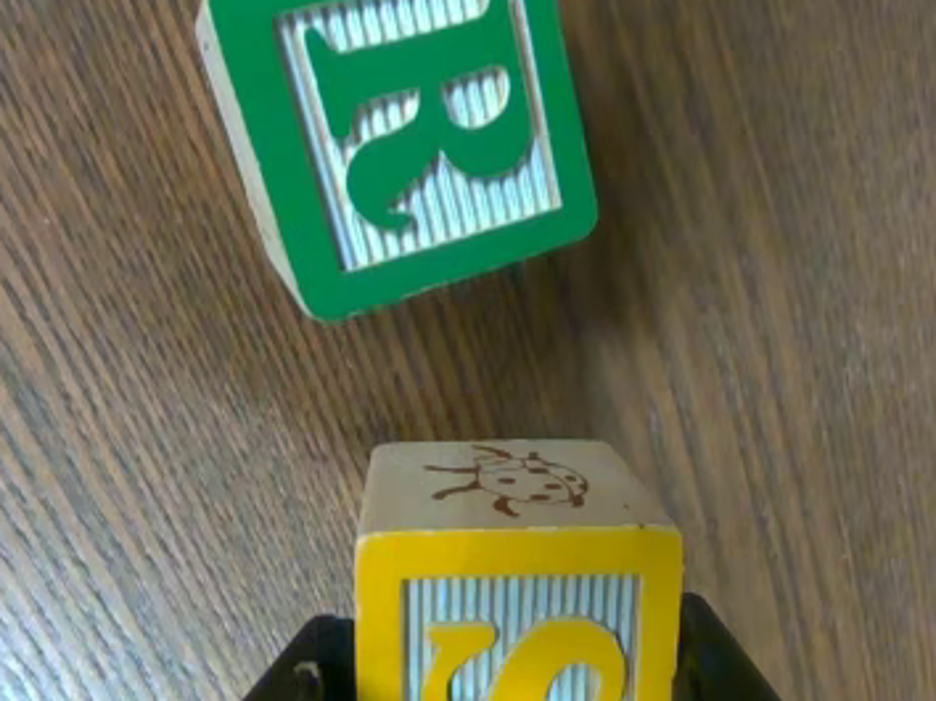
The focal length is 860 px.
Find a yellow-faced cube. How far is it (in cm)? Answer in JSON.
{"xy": [522, 543], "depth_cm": 7.6}
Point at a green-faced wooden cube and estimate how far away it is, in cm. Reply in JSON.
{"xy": [382, 41], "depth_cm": 7.4}
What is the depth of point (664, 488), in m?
0.136
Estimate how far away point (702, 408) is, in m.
0.134
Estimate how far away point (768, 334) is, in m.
0.135
